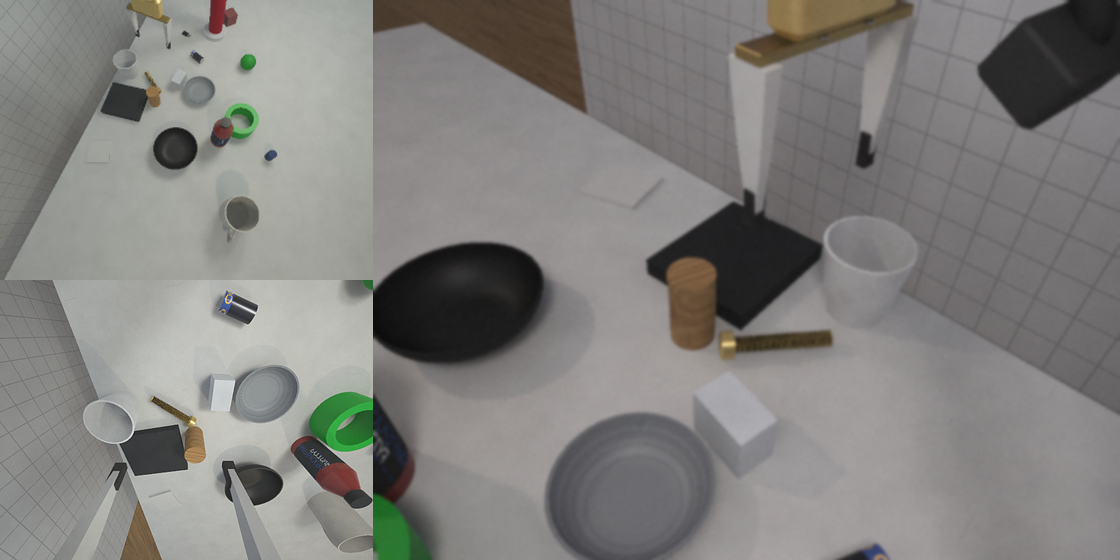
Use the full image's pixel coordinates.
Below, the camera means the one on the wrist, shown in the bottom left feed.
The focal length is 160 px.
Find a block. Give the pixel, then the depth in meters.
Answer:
[221, 392], 0.260 meters

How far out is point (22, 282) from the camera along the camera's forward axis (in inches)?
19.71

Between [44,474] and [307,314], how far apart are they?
797mm

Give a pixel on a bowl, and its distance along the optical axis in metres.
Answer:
[267,394], 0.302 metres

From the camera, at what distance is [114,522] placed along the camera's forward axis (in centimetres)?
90.1

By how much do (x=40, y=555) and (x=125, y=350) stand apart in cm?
68.1

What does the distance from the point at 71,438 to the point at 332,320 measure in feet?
2.761

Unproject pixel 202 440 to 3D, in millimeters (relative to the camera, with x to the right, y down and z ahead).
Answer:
(33, 41, 313)

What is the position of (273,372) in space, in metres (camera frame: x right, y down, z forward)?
(0.154, -0.084, 0.277)

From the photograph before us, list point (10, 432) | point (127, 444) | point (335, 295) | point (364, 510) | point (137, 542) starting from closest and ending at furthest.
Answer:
point (335, 295) → point (127, 444) → point (10, 432) → point (364, 510) → point (137, 542)

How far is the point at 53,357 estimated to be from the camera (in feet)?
1.939

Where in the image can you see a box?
(156,451)

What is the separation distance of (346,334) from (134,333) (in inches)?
13.61

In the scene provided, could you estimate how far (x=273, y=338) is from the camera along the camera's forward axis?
260 mm

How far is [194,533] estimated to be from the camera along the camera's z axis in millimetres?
561

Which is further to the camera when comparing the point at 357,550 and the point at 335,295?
the point at 357,550

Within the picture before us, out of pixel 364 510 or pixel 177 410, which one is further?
pixel 364 510

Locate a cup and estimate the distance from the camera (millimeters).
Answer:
(112,417), 312 millimeters

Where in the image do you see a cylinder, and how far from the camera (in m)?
[194,445], 0.284 m

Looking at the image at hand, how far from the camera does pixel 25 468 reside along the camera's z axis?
46.6 cm

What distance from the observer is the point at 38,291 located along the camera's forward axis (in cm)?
55.4

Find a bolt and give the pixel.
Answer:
[175,411]

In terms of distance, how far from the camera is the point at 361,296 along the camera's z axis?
0.232 m
